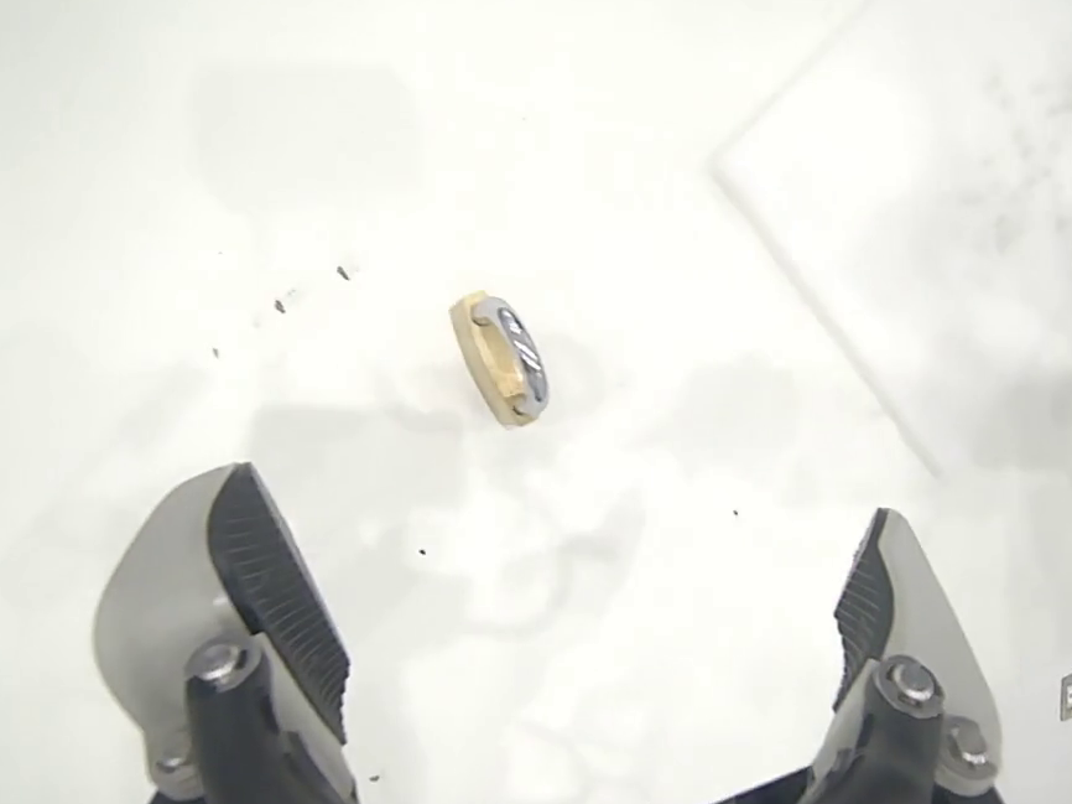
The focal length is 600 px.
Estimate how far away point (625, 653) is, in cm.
26.4
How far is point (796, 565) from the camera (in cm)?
28.8
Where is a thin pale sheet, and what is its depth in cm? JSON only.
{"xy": [998, 182], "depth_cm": 29.0}
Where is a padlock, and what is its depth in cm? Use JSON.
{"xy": [503, 361], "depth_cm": 19.7}
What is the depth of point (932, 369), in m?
0.294
